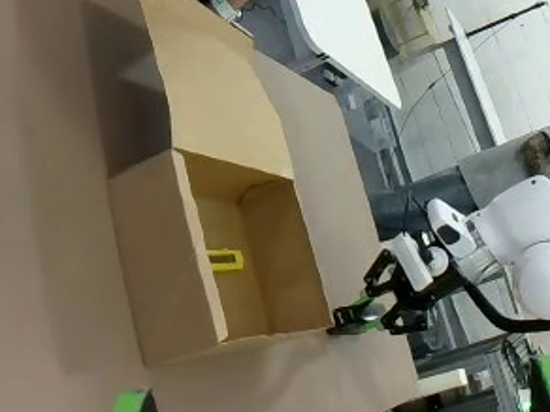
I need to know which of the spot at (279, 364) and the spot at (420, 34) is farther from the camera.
spot at (420, 34)

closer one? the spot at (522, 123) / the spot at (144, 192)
spot at (144, 192)

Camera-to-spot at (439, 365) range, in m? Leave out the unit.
2.80

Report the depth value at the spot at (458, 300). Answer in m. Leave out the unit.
3.51

